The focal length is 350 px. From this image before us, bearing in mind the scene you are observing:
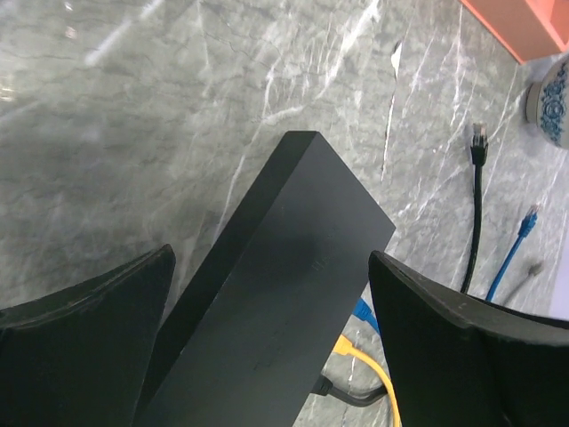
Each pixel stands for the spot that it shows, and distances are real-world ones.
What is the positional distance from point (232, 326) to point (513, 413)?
0.123 meters

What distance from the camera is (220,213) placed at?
0.584ft

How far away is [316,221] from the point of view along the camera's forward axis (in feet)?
0.610

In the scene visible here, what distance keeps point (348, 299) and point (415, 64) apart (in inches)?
7.07

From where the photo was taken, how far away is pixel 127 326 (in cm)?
10.8

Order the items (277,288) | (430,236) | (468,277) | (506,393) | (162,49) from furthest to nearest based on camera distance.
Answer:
(468,277), (430,236), (277,288), (162,49), (506,393)

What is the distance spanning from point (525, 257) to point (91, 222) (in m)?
0.574

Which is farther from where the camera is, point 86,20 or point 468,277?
point 468,277

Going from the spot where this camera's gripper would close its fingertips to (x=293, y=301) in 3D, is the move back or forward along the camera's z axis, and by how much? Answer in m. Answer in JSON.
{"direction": "forward", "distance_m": 0.037}

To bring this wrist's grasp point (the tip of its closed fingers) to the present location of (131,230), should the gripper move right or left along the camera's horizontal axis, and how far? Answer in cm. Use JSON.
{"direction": "left", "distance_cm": 6.1}

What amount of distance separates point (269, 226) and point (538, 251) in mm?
561

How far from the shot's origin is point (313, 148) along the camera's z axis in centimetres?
17.6

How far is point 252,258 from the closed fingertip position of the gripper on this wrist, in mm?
17

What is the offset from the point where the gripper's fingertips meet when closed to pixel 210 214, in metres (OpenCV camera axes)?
(-0.031, -0.018, 0.026)

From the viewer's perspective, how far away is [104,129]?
0.139m

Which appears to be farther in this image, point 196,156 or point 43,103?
point 196,156

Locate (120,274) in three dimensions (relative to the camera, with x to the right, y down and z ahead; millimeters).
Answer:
(-51, 19, 109)

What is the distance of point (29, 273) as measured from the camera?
13.2 cm

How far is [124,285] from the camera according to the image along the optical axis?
10.5cm

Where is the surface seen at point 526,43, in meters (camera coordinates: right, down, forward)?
(0.235, -0.167, 0.333)

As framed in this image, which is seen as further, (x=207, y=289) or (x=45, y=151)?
(x=207, y=289)

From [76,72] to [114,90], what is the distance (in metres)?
0.014

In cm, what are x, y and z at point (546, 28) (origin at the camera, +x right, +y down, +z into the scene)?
(23.4, -16.7, 30.7)

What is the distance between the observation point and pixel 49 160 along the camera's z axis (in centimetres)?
12.9

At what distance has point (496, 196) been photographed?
0.398 m

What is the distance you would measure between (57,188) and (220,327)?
8.9 cm

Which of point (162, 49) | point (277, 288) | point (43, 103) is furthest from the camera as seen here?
point (277, 288)
